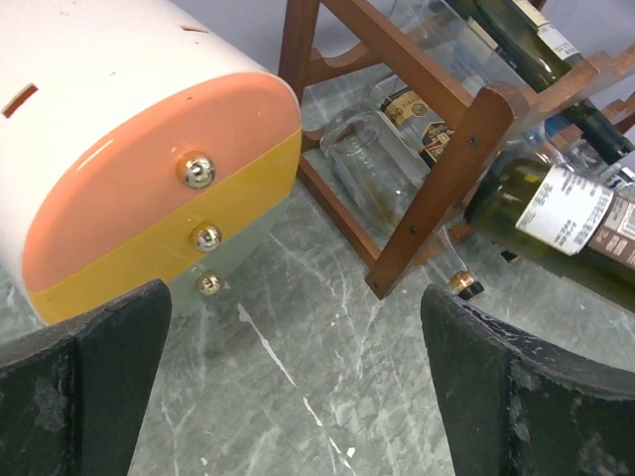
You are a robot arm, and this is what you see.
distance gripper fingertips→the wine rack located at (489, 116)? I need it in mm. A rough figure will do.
185
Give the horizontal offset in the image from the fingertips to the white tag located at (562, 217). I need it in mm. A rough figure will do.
right: 182
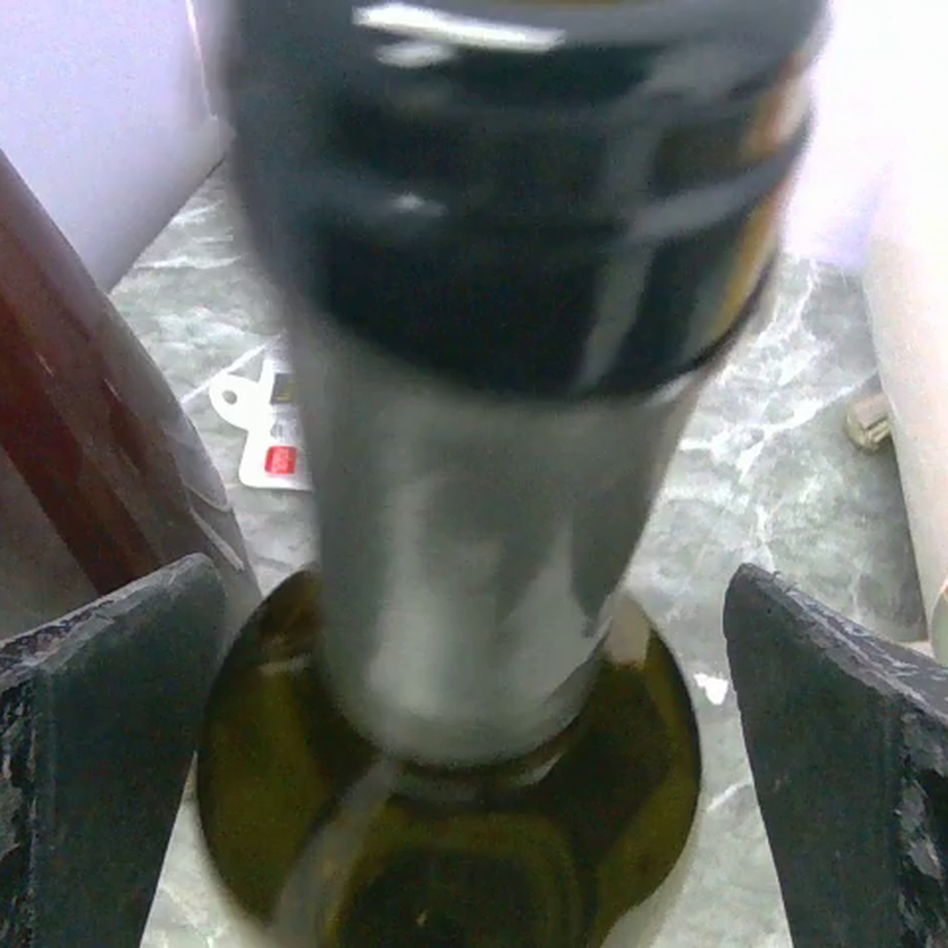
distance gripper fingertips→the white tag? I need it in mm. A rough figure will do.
262
